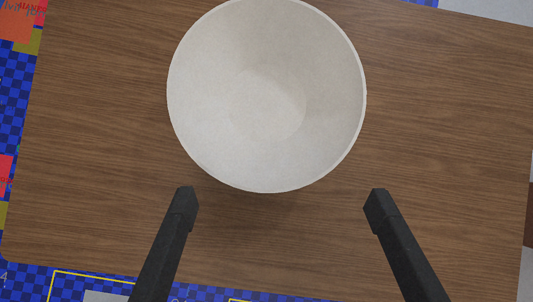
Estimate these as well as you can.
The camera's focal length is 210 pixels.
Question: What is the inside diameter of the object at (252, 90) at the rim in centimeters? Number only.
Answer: 14.5

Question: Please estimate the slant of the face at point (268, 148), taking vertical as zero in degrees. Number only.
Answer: 55

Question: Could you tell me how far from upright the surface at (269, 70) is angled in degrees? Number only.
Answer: 90

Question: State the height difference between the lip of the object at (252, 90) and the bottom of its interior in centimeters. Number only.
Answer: 3.2

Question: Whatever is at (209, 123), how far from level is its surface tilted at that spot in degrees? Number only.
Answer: 38

